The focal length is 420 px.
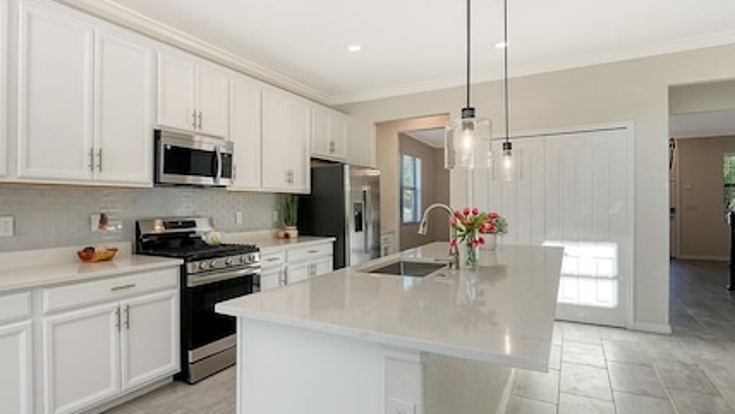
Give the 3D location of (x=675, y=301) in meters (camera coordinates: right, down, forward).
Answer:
(3.74, 1.17, 5.65)

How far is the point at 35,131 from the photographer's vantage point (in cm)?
215

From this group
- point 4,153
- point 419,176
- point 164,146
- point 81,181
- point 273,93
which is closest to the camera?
point 4,153

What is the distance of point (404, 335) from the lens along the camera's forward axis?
1158mm

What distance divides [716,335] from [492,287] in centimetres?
359

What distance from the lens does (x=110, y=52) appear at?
2.56 meters

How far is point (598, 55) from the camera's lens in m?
4.33

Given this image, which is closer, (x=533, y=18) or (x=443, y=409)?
(x=443, y=409)

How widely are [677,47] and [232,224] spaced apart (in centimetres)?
438

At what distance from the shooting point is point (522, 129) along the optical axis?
467 cm

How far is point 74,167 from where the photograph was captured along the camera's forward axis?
2344 millimetres

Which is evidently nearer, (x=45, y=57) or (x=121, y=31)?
(x=45, y=57)

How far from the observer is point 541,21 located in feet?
11.4

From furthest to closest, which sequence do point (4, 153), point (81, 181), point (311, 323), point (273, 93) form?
point (273, 93) > point (81, 181) > point (4, 153) > point (311, 323)

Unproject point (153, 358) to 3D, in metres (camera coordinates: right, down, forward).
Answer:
(-1.39, 0.98, 2.55)

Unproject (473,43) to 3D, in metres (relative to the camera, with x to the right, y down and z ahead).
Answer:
(0.90, -1.45, 3.87)

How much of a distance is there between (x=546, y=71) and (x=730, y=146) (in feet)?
23.0

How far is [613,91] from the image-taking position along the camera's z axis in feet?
14.3

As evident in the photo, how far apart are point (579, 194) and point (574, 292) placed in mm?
1006

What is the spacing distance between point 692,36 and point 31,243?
542 cm

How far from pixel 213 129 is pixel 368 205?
2126 millimetres

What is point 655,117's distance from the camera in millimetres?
4246

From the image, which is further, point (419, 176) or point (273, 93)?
point (419, 176)
